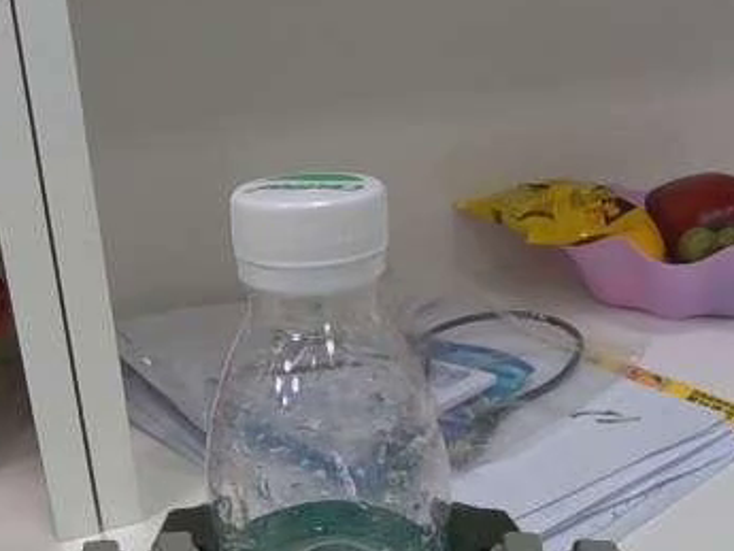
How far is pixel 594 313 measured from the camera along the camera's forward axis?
58.6 centimetres

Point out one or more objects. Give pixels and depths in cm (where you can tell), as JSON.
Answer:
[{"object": "shelf divider", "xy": [39, 179], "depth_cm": 29.9}, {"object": "small clear bottle", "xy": [320, 388]}, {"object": "coiled cable", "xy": [575, 358]}]

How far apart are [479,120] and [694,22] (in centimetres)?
20.7

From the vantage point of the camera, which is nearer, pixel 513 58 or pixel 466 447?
pixel 466 447

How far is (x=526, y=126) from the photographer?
2.183 ft

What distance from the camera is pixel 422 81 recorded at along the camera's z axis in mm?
616

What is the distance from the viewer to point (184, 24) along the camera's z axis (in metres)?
0.530

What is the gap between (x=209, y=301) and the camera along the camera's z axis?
0.580 m

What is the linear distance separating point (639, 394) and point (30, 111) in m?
0.321

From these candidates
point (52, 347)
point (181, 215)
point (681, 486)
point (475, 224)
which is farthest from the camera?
point (475, 224)

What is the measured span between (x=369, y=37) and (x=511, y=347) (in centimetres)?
24.9

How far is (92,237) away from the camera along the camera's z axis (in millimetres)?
311

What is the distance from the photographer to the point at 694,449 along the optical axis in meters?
0.397

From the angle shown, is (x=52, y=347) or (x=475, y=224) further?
(x=475, y=224)

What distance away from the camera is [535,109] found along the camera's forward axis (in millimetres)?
664

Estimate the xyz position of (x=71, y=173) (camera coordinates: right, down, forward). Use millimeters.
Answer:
(-110, -38, 302)

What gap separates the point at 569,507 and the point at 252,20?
366 mm

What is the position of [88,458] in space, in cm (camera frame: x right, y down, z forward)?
(-11.7, 7.7, 33.6)
